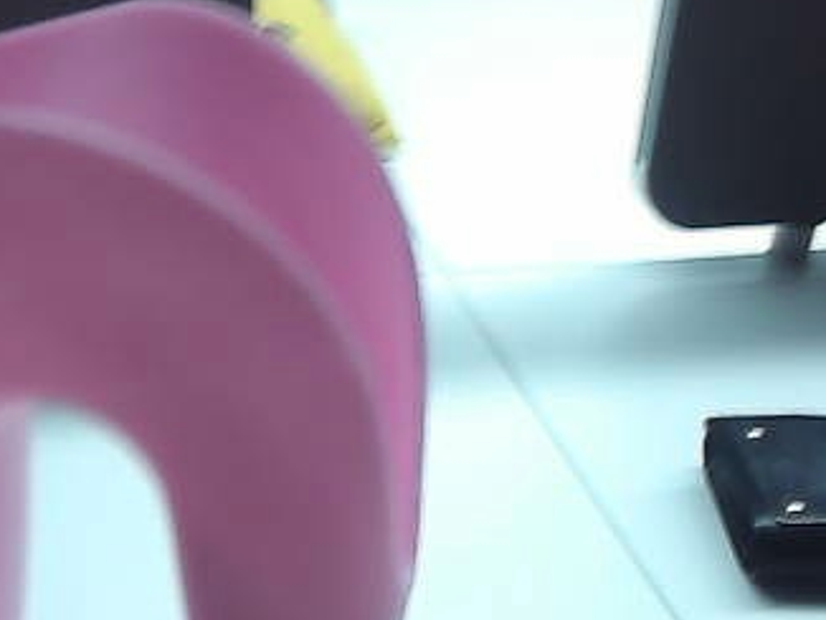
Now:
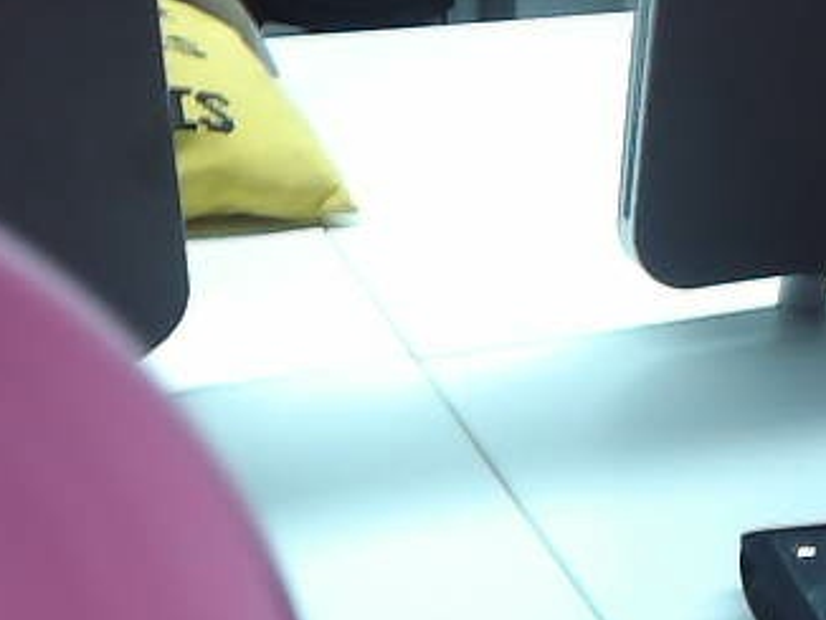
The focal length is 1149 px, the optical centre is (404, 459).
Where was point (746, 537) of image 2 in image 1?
[709, 422]
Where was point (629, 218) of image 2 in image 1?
[642, 164]
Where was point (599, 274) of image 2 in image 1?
[608, 214]
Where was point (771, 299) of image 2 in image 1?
[760, 247]
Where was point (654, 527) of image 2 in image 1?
[637, 418]
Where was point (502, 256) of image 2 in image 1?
[528, 194]
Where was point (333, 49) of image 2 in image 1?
out of view
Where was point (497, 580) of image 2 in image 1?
[502, 448]
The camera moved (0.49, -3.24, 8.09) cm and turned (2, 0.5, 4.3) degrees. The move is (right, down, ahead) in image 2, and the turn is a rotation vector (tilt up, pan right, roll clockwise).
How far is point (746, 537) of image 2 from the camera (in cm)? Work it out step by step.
In image 1: (709, 422)
Lens distortion: small
Corrected for the turn = (709, 422) rotated by (-2, -0.5, -4.3) degrees = (696, 440)
Parallax in y = 440 - 537 = -97 px
Pixels from centre = 440 - 459 = -19 px
Depth = (focal length * move down - pixels from centre * move ahead) / parallax = (1149 * (-3.24) - (-19) * 8.09) / (-97) = (-3722.76 - (-153.71)) / (-97) = -3569.05 / (-97) = 36.8 cm
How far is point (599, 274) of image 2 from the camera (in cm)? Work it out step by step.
In image 1: (608, 214)
Lens distortion: small
Corrected for the turn = (608, 214) rotated by (-2, -0.5, -4.3) degrees = (579, 242)
Parallax in y = 242 - 274 = -32 px
Pixels from centre = 242 - 459 = -217 px
Depth = (focal length * move down - pixels from centre * move ahead) / parallax = (1149 * (-3.24) - (-217) * 8.09) / (-32) = (-3722.76 - (-1755.53)) / (-32) = -1967.23 / (-32) = 61.5 cm
